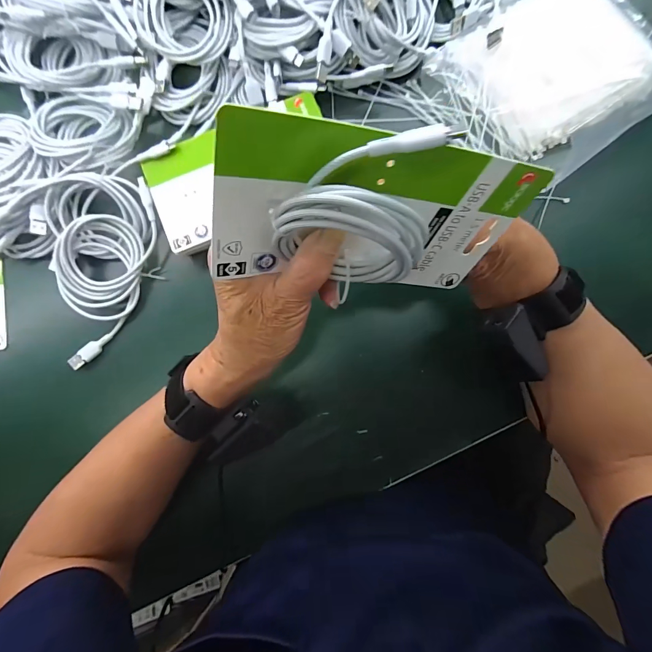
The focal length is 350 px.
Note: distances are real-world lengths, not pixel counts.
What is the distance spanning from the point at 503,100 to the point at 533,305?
21.5cm

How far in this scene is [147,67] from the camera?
0.342 meters

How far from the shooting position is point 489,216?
211 millimetres

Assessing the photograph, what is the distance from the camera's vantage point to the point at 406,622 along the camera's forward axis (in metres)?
0.205

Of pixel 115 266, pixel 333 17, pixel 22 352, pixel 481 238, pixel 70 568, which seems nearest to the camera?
pixel 481 238

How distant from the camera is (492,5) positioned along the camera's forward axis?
0.327m

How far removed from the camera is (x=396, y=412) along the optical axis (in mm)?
362

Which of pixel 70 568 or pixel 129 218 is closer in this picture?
pixel 70 568

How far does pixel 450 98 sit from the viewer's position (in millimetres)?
347

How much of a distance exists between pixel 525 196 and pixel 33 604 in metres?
0.415

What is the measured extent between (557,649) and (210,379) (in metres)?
0.258

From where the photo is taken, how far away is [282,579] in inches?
9.97

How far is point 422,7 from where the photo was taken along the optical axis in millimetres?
328

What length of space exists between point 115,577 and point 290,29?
19.13 inches

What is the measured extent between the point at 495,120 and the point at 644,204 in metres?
0.264

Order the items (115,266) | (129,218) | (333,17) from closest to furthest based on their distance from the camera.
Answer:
1. (333,17)
2. (129,218)
3. (115,266)

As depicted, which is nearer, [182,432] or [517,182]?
[517,182]

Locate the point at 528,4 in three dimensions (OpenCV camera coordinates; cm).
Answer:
(18.9, -30.1, 32.2)

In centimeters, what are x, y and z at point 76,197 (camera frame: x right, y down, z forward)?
(-24.8, -12.8, 33.5)

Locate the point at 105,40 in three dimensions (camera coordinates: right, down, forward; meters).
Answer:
(-0.216, -0.280, 0.328)

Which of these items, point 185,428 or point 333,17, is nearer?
point 185,428

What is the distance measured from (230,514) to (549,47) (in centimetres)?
54.2

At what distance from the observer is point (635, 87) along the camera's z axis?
0.310 meters
